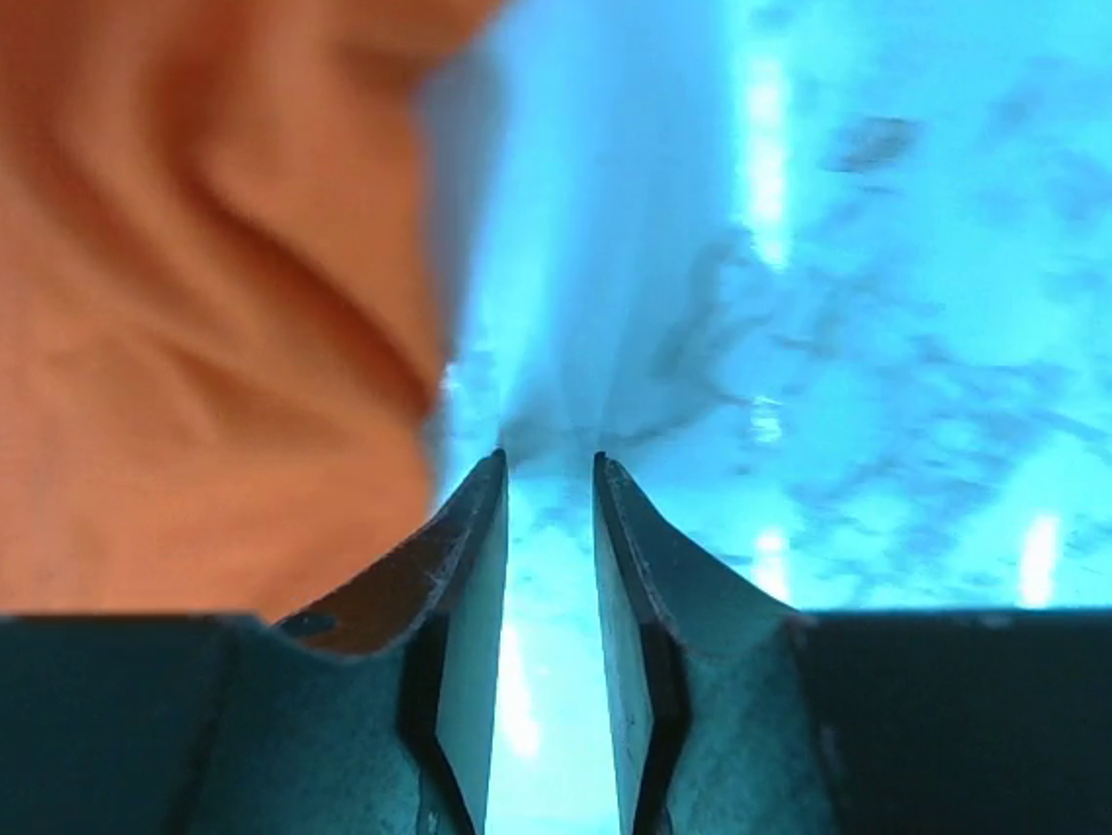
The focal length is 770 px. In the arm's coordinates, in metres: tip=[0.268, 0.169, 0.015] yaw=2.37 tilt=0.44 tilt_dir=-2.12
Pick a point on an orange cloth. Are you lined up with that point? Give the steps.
Orange cloth: at (192, 345)
Where the gripper would land: (551, 461)
Gap right in the image ≈ -0.066 m
Gap up in the image ≈ 0.026 m
Image right, in the arm's axes = (cos(yaw), sin(yaw)) = (cos(2.37), sin(2.37)) = (-0.717, 0.697)
Image up, in the arm's axes = (-sin(yaw), cos(yaw)) = (-0.697, -0.717)
Move = gap right * image right + gap up * image up = -0.066 * (-0.717, 0.697) + 0.026 * (-0.697, -0.717) = (0.029, -0.065) m
Goal = tip + move = (0.268, 0.169) + (0.029, -0.065) = (0.297, 0.104) m
Distance to move = sqrt(0.029^2 + (-0.065)^2) = 0.071 m
Lined up (within 0.02 m)? 0.071 >= 0.02, so no
